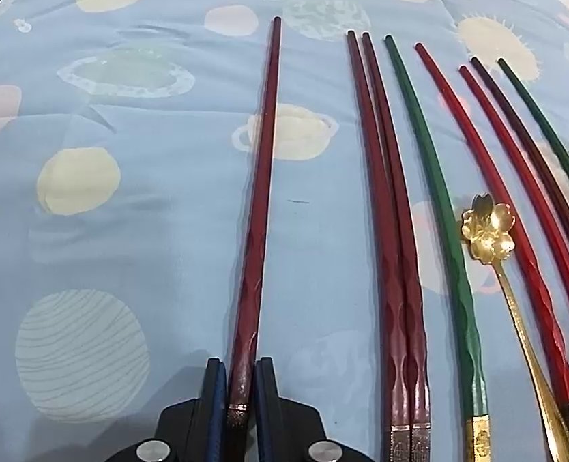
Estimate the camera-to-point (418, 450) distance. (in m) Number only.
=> 0.116
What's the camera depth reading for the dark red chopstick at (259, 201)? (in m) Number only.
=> 0.156
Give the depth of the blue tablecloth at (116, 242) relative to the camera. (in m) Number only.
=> 0.142
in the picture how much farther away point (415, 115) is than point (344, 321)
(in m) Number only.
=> 0.052
